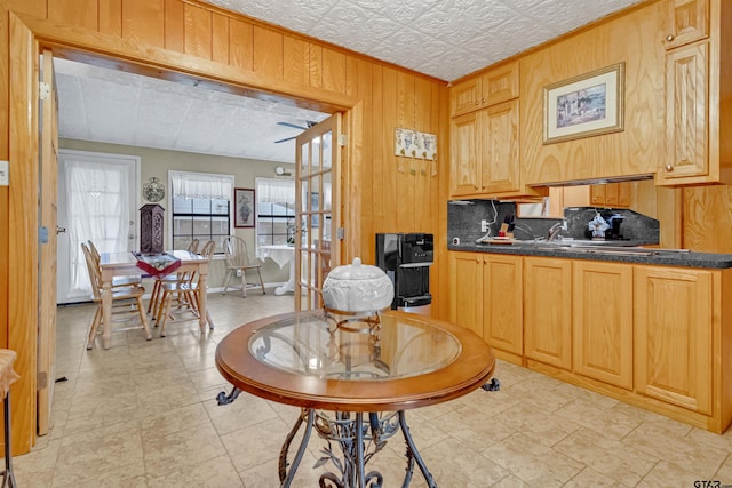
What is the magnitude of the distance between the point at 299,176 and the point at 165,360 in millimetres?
1861

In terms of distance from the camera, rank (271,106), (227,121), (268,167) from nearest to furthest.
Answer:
(271,106)
(227,121)
(268,167)

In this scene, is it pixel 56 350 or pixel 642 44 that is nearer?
pixel 642 44

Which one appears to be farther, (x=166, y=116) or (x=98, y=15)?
(x=166, y=116)

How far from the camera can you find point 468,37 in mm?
2479

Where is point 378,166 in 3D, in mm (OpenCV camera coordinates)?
(91, -592, 2871)

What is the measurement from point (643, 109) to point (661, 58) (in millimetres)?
264

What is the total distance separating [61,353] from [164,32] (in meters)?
2.71

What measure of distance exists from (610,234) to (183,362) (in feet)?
13.5

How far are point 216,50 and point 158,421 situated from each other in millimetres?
2079

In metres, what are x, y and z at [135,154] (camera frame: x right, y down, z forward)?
(-3.35, -1.30, 5.48)

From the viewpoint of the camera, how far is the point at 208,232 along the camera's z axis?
6.21 m

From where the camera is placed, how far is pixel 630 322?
6.97 ft

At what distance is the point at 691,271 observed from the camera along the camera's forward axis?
189 cm

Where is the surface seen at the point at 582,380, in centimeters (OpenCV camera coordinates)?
(136, 86, 238)

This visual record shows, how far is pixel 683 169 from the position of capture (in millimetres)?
2016

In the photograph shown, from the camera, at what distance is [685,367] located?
75.8 inches

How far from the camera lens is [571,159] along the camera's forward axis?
2508 millimetres

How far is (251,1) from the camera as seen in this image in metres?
2.11

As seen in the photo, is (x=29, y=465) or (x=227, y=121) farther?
(x=227, y=121)

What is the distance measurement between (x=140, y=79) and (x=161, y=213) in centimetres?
198

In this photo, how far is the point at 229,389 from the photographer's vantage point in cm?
246

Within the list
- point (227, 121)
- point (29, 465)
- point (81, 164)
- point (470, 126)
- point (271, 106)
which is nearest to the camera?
point (29, 465)
